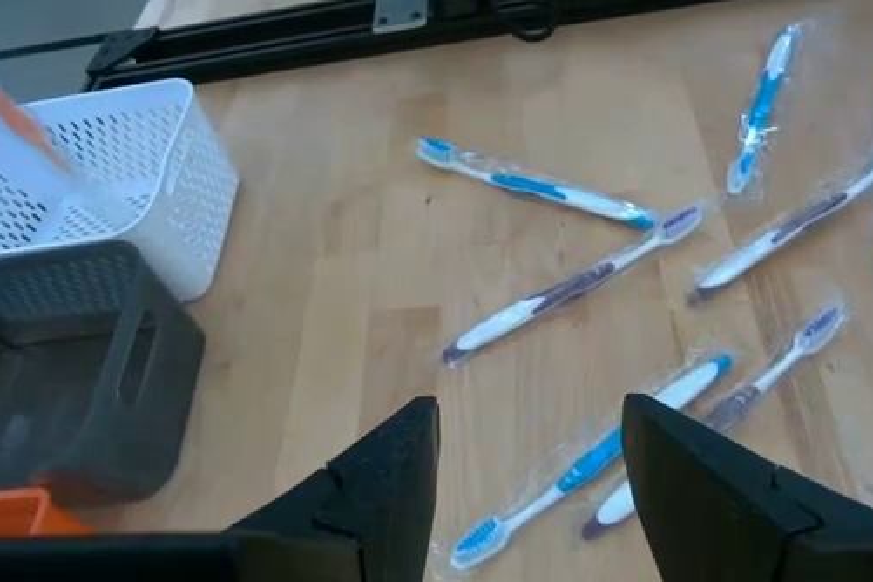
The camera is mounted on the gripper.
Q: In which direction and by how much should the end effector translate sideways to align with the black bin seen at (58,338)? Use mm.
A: 314 mm left, approximately.
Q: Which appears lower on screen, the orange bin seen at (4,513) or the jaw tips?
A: The orange bin seen at (4,513) is lower in the photo.
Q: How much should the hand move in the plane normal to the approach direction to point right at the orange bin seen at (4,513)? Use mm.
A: Move the gripper 255 mm left and 140 mm down.
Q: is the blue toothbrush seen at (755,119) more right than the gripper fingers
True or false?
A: True.
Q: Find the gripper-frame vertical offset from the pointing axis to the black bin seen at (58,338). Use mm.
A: The up/down move of the end effector in its own frame that lines it up with the black bin seen at (58,338) is 99 mm down.
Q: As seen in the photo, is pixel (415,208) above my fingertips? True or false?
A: True.
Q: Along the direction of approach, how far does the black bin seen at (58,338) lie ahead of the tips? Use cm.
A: Approx. 27.8 cm.
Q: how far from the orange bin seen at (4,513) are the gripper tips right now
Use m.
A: 0.323 m from the fingertips.
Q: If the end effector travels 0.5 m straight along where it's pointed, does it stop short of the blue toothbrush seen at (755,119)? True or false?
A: False.
